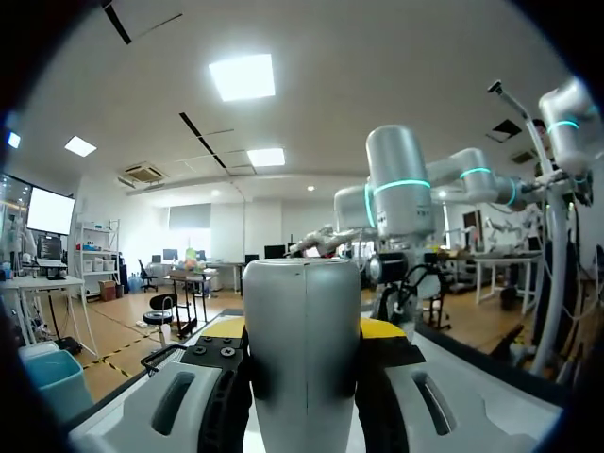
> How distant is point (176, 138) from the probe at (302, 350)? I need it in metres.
3.15 metres
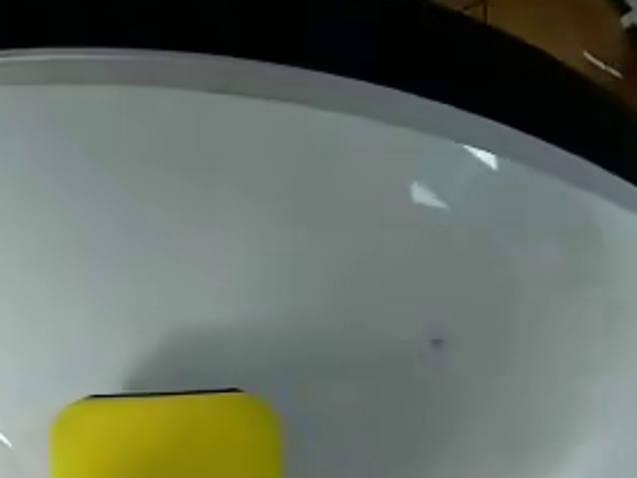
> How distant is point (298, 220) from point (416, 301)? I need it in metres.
0.05 metres
